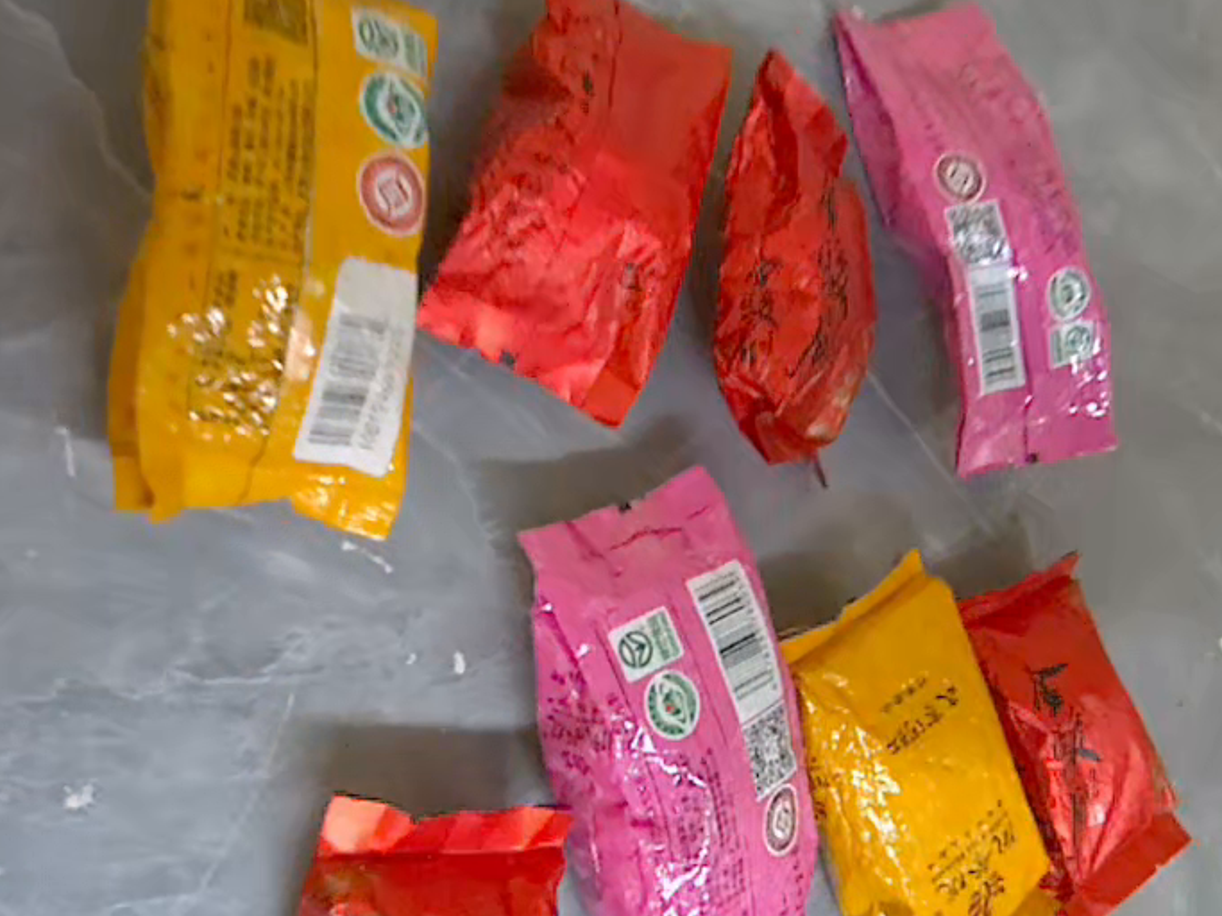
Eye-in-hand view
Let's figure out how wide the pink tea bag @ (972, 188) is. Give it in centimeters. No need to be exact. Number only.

5

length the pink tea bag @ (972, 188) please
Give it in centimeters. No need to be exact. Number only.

14

